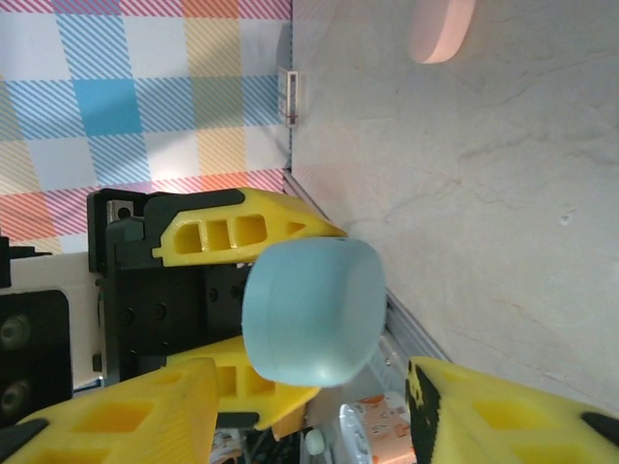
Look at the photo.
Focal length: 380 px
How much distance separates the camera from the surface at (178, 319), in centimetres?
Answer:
16.7
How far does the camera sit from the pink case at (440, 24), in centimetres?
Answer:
25.0
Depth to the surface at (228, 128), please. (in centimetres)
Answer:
68.7
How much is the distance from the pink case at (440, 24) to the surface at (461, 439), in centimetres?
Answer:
26.3
